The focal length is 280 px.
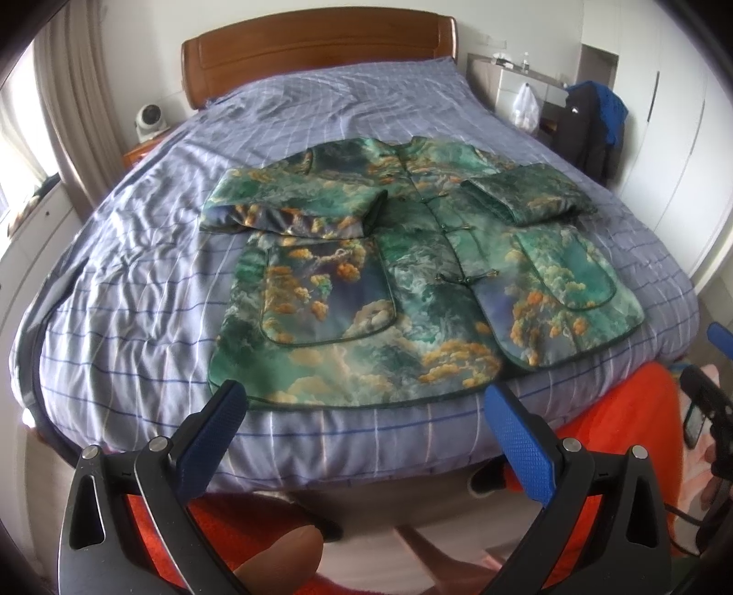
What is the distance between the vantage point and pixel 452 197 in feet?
1.411

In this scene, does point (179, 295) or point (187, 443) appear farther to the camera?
point (179, 295)

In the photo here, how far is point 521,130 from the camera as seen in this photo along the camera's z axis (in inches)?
33.25

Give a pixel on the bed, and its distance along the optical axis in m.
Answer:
(138, 275), 0.382 m

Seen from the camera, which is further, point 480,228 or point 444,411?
point 480,228

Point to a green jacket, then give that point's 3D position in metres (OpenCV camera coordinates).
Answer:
(412, 275), at (0.055, -0.032, 0.312)

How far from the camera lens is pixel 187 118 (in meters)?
1.437

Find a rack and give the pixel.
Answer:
(596, 128)

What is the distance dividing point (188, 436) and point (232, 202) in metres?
0.386

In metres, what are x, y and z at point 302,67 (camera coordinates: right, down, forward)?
(-0.388, -1.492, 1.301)

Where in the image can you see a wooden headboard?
[321, 55]

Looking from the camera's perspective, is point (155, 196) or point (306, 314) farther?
point (155, 196)

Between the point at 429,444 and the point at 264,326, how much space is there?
7.86 inches

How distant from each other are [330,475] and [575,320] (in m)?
0.302

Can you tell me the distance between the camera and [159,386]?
0.903 ft

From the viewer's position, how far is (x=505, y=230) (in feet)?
1.173

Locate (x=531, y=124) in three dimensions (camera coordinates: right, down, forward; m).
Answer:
(1.113, -1.186, 1.352)

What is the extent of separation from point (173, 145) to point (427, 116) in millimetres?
1008

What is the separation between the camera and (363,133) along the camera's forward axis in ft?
2.332

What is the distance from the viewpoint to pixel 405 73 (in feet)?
4.202

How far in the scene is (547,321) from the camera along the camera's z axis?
258 mm

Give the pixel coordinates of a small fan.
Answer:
(149,119)
